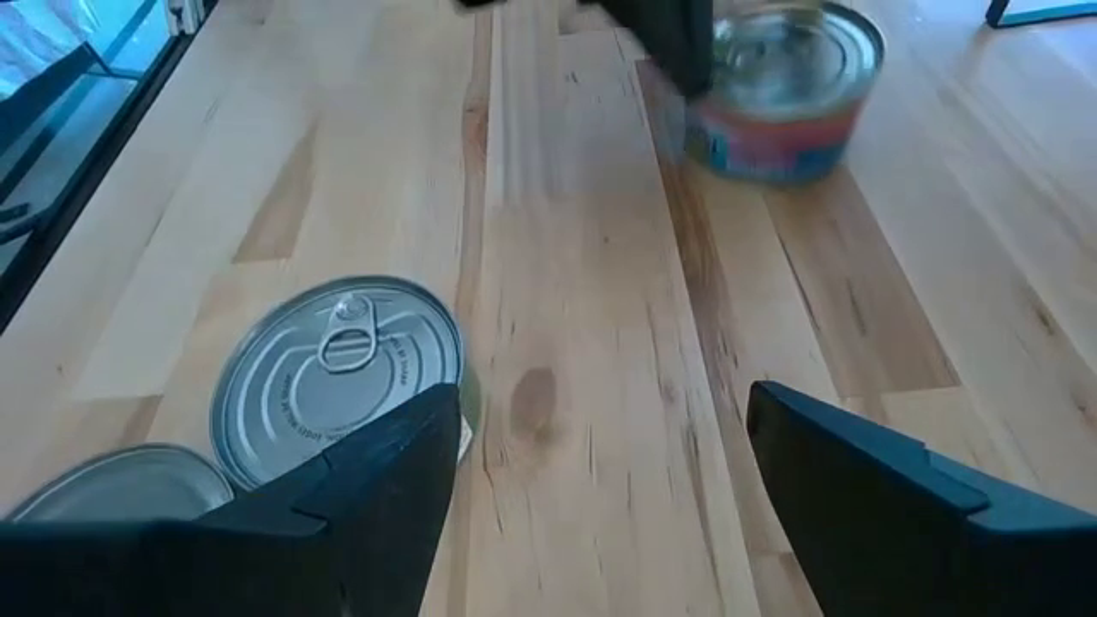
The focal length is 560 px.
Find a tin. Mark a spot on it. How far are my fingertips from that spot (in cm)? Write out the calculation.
Where the fingertips would meet: at (614, 403), depth: about 10.9 cm
Tin: at (797, 50), depth: about 25.1 cm
Ahead = object depth - fingertip depth = 25.1 - 10.9 = 14.2 cm
Right of the fingertips: about 9.7 cm
Down from the fingertips: about -13.6 cm
Straight-line distance = sqrt(ahead^2 + right^2 + down^2) = sqrt(14.2^2 + 9.7^2 + (-13.6)^2) = 21.9 cm
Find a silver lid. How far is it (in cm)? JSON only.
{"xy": [146, 482], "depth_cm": 17.2}
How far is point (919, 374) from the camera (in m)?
0.199
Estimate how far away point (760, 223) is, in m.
0.249
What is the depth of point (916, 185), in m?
0.252
